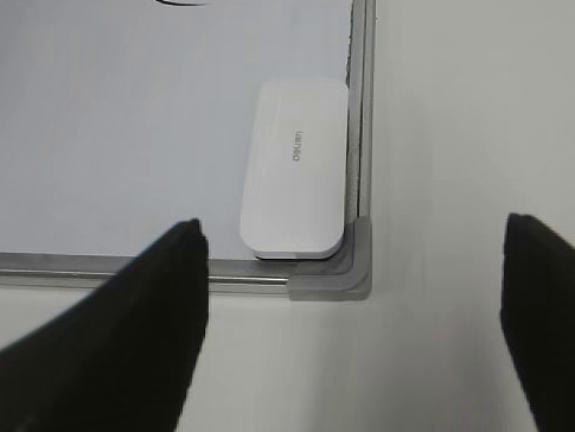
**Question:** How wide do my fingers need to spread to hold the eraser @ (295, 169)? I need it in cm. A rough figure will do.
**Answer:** 6 cm.

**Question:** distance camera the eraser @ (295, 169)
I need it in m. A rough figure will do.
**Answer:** 0.35 m.

